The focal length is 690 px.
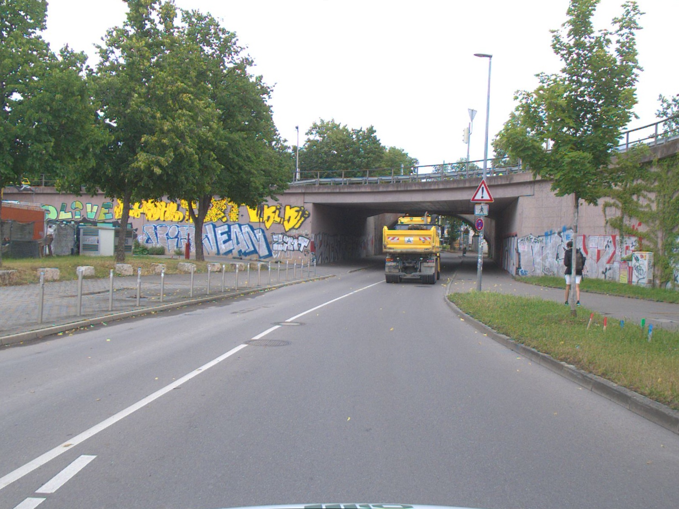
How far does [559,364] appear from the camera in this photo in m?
9.67

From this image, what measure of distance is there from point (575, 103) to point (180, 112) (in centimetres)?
1800

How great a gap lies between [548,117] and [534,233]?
24559 millimetres

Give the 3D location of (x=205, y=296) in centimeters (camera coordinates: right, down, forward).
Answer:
(-422, 125, 2145)

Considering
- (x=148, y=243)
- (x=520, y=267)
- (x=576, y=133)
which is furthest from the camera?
(x=148, y=243)

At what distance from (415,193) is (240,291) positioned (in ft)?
76.8

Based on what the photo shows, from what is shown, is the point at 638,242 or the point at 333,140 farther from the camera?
the point at 333,140

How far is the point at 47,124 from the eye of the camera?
818 inches

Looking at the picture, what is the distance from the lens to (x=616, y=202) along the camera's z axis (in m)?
31.7

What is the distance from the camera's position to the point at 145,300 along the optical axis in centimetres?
1905

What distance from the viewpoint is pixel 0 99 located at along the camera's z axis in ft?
73.2

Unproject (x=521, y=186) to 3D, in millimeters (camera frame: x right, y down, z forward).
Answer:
(10190, -3616, 38694)

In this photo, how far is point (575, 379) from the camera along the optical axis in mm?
8924

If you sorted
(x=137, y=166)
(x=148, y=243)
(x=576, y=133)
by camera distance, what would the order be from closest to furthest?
(x=576, y=133) → (x=137, y=166) → (x=148, y=243)

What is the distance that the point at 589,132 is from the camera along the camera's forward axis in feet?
48.1

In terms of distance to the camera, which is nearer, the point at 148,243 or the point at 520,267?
the point at 520,267

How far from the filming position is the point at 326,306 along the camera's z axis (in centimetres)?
1959

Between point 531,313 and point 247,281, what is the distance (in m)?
17.5

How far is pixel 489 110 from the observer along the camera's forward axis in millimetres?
23498

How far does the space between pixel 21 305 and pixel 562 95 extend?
42.1 feet

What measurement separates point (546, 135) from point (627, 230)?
18963mm

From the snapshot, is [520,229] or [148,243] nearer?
[520,229]

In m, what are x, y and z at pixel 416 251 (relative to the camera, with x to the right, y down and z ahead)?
(3.65, -0.15, 32.76)
